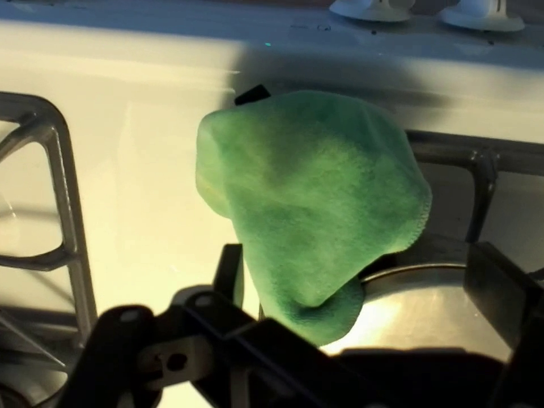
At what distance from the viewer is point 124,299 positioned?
13.64 inches

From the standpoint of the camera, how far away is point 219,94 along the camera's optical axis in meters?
0.259

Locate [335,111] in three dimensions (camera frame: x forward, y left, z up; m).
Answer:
(0.186, -0.028, 0.041)

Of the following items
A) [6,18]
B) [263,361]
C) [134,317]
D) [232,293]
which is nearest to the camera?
[263,361]

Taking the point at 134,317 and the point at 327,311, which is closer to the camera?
the point at 134,317

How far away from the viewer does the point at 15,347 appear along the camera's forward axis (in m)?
0.373

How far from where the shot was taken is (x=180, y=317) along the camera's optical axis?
11.3 centimetres

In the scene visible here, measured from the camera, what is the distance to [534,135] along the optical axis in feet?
0.811

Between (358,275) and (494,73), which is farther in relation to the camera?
(494,73)

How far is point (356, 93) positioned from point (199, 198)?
0.421 feet

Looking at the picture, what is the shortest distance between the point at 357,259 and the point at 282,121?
7.0cm

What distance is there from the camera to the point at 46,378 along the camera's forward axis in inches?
15.66

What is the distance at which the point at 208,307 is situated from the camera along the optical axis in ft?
0.366

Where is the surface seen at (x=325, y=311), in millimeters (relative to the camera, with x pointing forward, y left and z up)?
(199, -26, -52)

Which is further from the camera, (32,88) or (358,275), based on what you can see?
(32,88)

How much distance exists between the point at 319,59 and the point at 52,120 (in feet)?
0.580

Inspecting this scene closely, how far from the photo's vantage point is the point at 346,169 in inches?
7.11

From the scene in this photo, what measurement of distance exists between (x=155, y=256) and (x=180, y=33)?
164 mm

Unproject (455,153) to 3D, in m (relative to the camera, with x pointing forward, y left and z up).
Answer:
(0.255, -0.113, 0.031)

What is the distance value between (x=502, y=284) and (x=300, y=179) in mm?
88

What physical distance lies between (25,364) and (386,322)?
1.140ft

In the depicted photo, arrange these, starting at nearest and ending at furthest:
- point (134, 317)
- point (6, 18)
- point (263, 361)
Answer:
point (263, 361), point (134, 317), point (6, 18)

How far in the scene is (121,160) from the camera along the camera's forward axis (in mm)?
290
